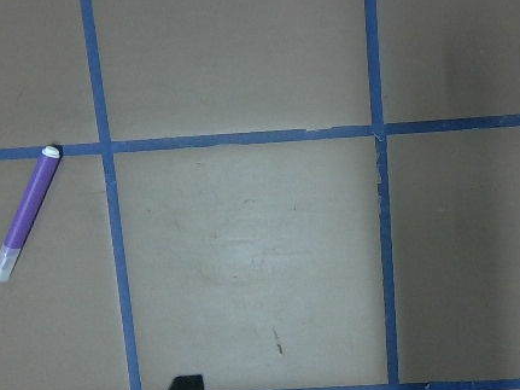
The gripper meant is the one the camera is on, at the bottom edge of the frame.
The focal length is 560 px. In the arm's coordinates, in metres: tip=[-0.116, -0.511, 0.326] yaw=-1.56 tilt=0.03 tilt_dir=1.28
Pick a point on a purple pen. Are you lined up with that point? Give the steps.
Purple pen: at (48, 162)
Spot straight below the gripper: (356, 208)
Offset right in the picture ≈ -0.264 m
Offset up in the picture ≈ 0.049 m
Picture right, in the arm's axes = (cos(yaw), sin(yaw)) = (cos(-1.56), sin(-1.56)) = (0.011, -1.000)
Picture up, in the arm's axes = (-sin(yaw), cos(yaw)) = (1.000, 0.011)
Move = offset right · picture right + offset up · picture up = -0.264 · (0.011, -1.000) + 0.049 · (1.000, 0.011) = (0.046, 0.265) m
New position = tip + move = (-0.116, -0.511) + (0.046, 0.265) = (-0.070, -0.246) m
Length of the move = √(0.046² + 0.265²) = 0.269 m
Lined up (within 0.02 m)? 0.269 ≥ 0.02, so no
